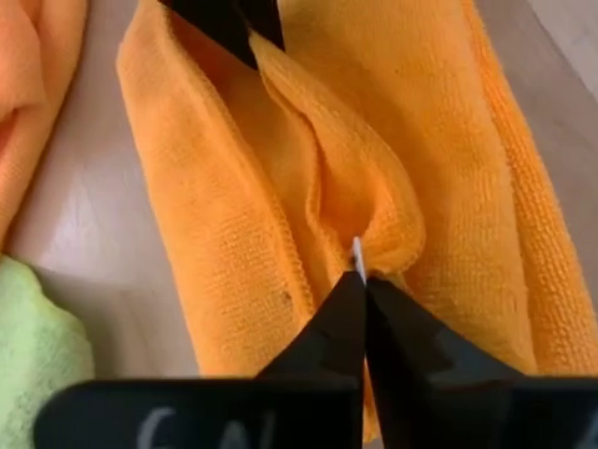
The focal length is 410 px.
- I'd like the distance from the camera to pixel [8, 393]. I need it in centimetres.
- 16.2 centimetres.
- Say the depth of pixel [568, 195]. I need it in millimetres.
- 116 millimetres.
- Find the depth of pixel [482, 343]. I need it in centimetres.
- 9.8 centimetres.
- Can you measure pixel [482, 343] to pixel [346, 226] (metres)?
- 0.048 metres.
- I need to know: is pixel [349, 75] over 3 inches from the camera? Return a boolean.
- True
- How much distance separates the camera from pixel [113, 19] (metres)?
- 0.194 metres.
